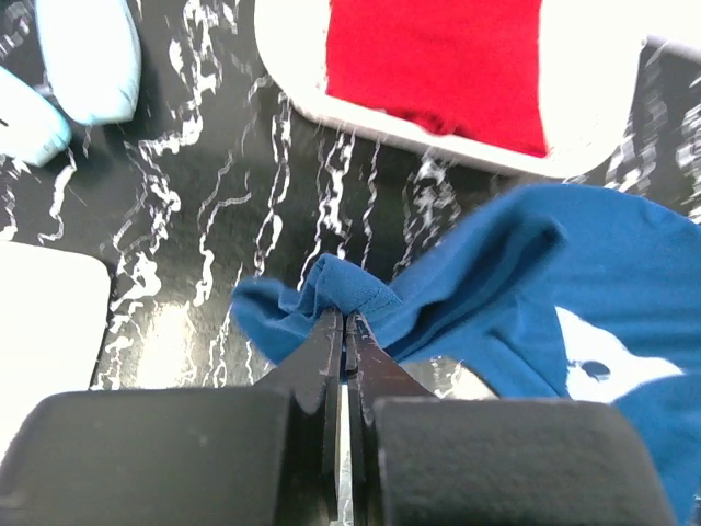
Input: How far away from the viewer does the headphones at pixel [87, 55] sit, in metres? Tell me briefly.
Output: The camera sees the headphones at pixel [87, 55] at a depth of 0.319 m.
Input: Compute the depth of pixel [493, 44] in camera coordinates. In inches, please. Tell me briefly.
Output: Relative to the camera, pixel [493, 44] sits at a depth of 16.7 in.
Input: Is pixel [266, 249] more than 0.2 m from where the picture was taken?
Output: yes
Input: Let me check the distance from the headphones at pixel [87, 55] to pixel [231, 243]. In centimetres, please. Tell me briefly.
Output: The headphones at pixel [87, 55] and pixel [231, 243] are 18.7 cm apart.
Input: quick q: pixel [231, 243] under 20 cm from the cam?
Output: no
